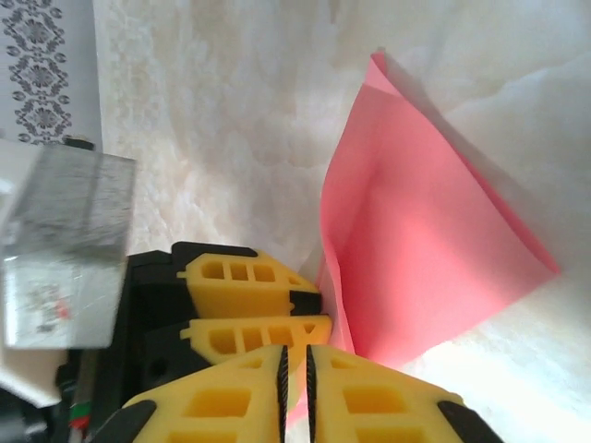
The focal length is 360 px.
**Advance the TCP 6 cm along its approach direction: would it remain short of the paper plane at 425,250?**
nope

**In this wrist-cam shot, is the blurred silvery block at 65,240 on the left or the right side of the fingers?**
Left, judging by the image.

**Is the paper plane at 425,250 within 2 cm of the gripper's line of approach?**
nope

